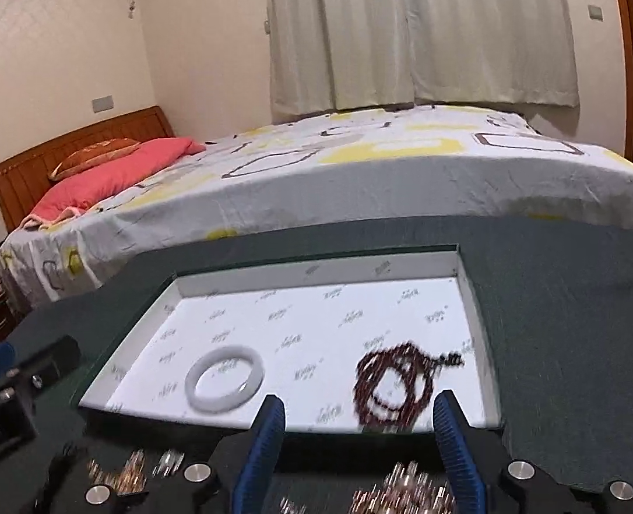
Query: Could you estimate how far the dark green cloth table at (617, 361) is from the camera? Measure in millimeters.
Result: That's 191 millimeters.
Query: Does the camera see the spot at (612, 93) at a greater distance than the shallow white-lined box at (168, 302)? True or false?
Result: true
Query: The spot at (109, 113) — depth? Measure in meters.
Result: About 1.804 meters from the camera.
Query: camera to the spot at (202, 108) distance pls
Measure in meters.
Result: Close to 2.122 meters.
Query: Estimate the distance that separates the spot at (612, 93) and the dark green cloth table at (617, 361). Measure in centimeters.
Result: Around 209.4 centimeters, point to point.
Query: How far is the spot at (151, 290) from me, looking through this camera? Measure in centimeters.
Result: About 47.7 centimeters from the camera.
